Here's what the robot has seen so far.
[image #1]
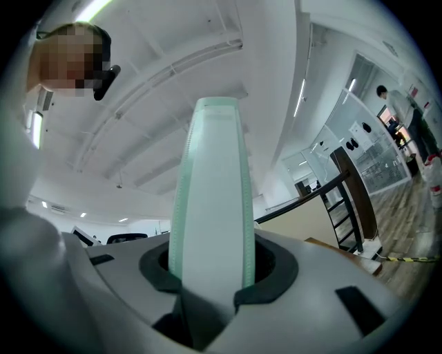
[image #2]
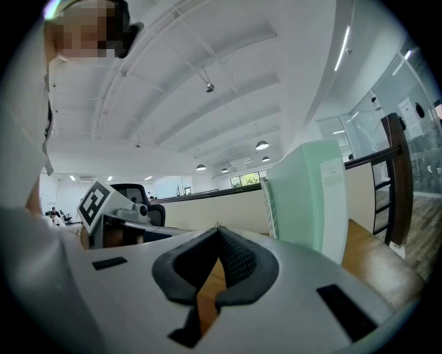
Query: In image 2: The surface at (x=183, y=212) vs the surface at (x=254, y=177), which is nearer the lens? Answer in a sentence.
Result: It looks like the surface at (x=183, y=212) is nearer.
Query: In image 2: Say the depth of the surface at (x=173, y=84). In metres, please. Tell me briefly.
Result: 1.95 m.
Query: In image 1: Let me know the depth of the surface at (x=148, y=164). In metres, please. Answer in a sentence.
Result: It's about 3.37 m away.
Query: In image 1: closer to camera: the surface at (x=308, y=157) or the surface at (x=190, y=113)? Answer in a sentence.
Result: It's the surface at (x=190, y=113).
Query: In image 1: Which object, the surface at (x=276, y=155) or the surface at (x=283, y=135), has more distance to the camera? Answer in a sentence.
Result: My answer is the surface at (x=276, y=155).
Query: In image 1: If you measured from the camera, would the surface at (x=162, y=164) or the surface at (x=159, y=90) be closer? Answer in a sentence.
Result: The surface at (x=159, y=90) is nearer the lens.
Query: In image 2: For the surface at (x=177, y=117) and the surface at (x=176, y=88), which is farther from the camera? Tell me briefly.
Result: The surface at (x=177, y=117).
